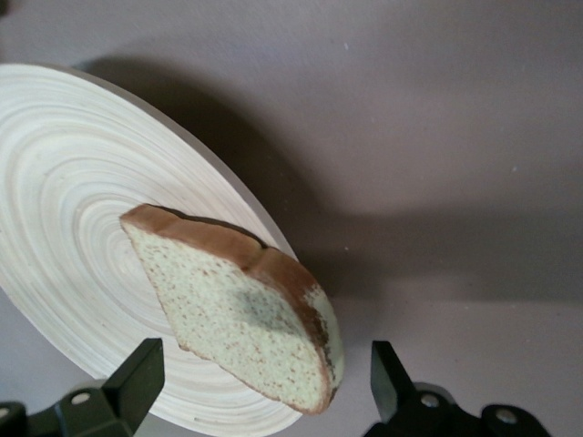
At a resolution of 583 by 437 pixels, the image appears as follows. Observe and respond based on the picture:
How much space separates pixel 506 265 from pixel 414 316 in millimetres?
60

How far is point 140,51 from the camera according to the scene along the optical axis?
0.187 meters

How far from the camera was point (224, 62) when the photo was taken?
0.568 ft

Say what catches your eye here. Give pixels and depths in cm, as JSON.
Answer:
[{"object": "plate", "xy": [74, 228], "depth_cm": 26.3}, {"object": "bread", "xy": [247, 310], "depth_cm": 17.1}]

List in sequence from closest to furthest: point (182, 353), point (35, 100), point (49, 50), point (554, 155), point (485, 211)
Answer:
point (554, 155) < point (485, 211) < point (35, 100) < point (49, 50) < point (182, 353)

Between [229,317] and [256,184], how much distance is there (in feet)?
0.247

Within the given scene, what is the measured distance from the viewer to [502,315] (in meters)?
0.187

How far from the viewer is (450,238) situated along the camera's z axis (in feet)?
0.579

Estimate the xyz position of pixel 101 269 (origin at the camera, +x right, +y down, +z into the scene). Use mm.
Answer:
(-153, 39, 279)

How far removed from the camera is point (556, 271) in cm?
16.5

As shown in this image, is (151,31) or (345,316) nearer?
(151,31)

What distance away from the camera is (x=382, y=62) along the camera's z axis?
5.83 inches

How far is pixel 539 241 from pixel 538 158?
41 mm

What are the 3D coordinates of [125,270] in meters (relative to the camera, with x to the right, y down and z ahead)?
(-0.130, 0.039, 0.271)

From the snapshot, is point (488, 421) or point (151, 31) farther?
point (151, 31)

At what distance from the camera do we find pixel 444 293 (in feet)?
0.634

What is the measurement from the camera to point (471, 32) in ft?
0.433

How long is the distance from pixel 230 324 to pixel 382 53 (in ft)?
0.498
